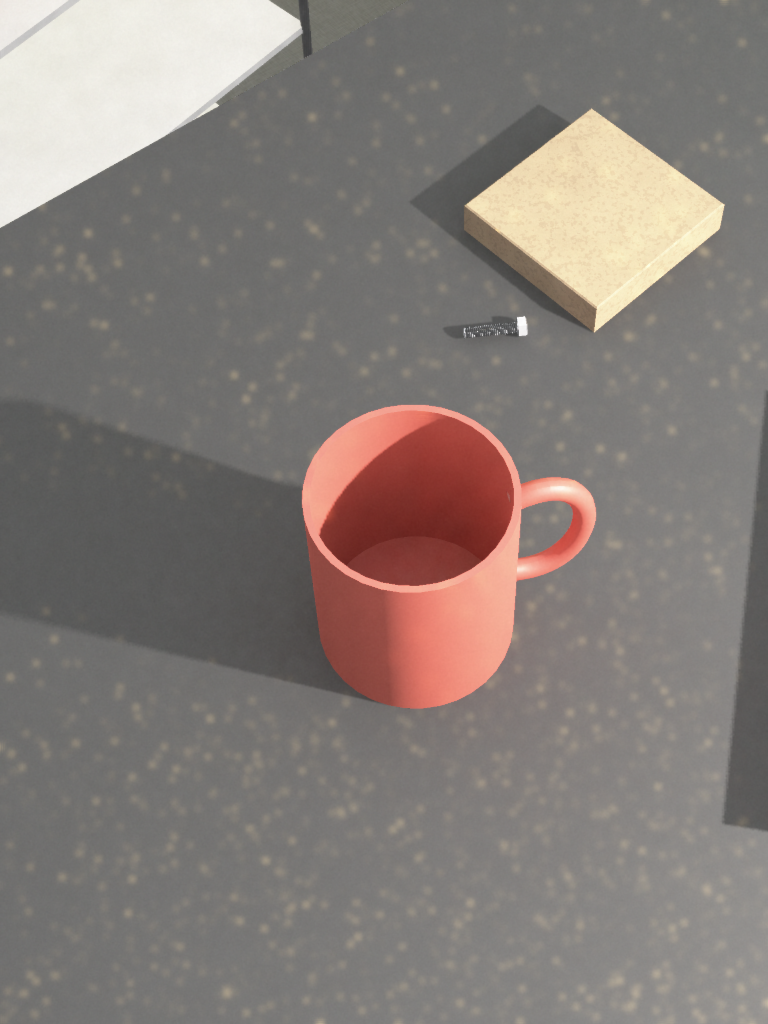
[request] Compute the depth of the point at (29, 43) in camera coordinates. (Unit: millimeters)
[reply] ~1938 mm
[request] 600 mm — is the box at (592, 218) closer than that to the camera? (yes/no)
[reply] no
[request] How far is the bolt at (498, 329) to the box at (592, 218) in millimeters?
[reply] ~78 mm
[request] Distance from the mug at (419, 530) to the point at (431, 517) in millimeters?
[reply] ~14 mm
